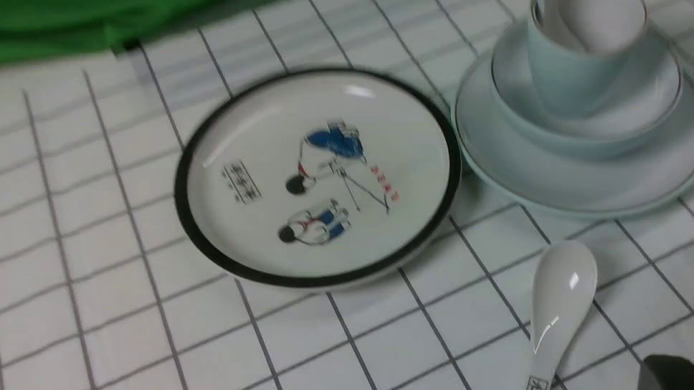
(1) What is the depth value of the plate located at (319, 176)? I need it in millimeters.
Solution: 451mm
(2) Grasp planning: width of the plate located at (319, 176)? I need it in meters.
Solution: 0.189m
